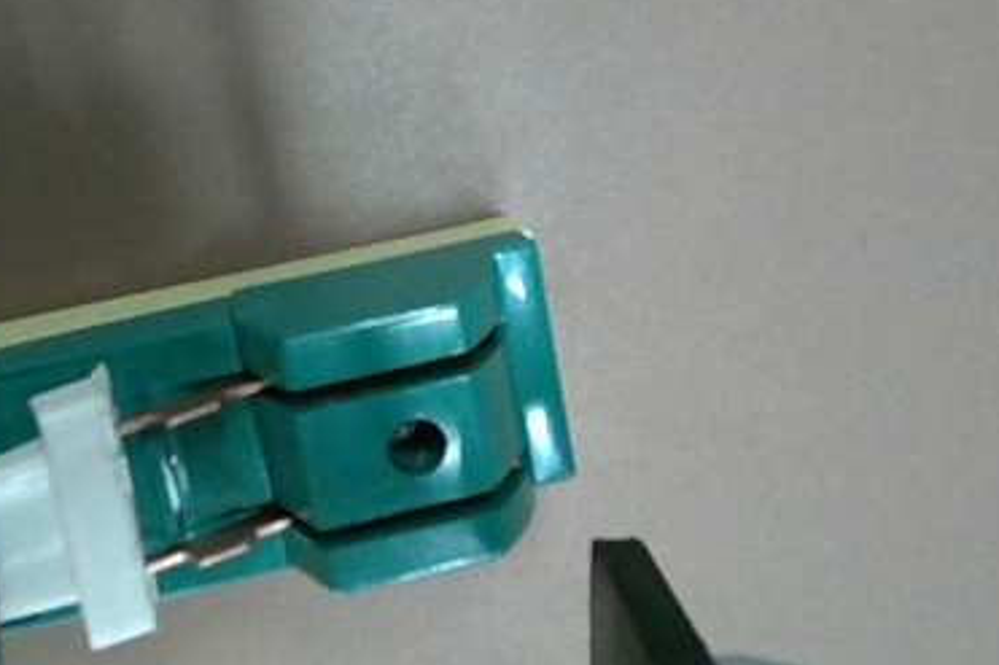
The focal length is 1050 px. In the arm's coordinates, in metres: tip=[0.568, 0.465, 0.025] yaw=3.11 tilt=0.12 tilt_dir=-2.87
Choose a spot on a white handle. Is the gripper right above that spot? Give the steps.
White handle: pixel (55, 515)
Spot straight below the gripper: (287, 574)
Gap right in the image ≈ -0.034 m
Gap up in the image ≈ 0.016 m
Image right, in the arm's axes = (cos(yaw), sin(yaw)) = (cos(3.11), sin(3.11)) = (-1.000, 0.032)
Image up, in the arm's axes = (-sin(yaw), cos(yaw)) = (-0.032, -1.000)
Move = gap right · image right + gap up · image up = -0.034 · (-1.000, 0.032) + 0.016 · (-0.032, -1.000) = (0.033, -0.017) m
Target = tip + move = (0.568, 0.465) + (0.033, -0.017) = (0.601, 0.448) m
Distance to move = √(0.033² + (-0.017)²) = 0.037 m
Lined up (within 0.02 m)? 0.037 ≥ 0.02, so no
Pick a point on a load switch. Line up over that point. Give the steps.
Load switch: pixel (189, 413)
Spot straight below the gripper: (287, 574)
Gap right in the image ≈ -0.014 m
Gap up in the image ≈ 0.029 m
Image right, in the arm's axes = (cos(yaw), sin(yaw)) = (cos(3.11), sin(3.11)) = (-1.000, 0.032)
Image up, in the arm's axes = (-sin(yaw), cos(yaw)) = (-0.032, -1.000)
Move = gap right · image right + gap up · image up = -0.014 · (-1.000, 0.032) + 0.029 · (-0.032, -1.000) = (0.013, -0.029) m
Target = tip + move = (0.568, 0.465) + (0.013, -0.029) = (0.581, 0.436) m
Distance to move = √(0.013² + (-0.029)²) = 0.032 m
Already lined up (within 0.02 m)? 0.032 ≥ 0.02, so no
